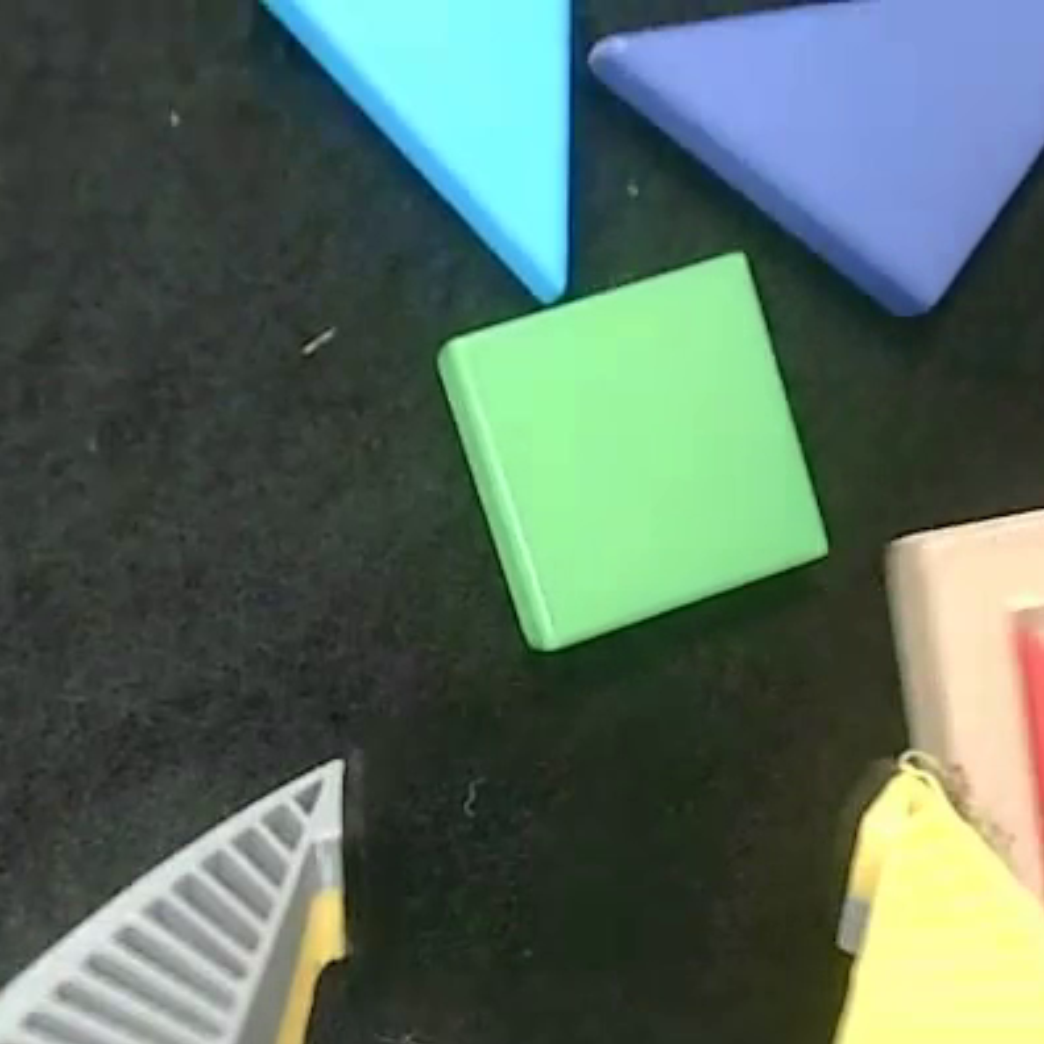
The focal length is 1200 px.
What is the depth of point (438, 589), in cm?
13.8
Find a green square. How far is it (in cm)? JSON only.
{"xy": [639, 449], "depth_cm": 13.1}
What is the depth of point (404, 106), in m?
0.125
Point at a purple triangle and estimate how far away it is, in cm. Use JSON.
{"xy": [873, 122], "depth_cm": 13.1}
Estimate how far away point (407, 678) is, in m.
0.139
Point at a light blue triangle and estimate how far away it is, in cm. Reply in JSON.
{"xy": [449, 96], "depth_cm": 12.5}
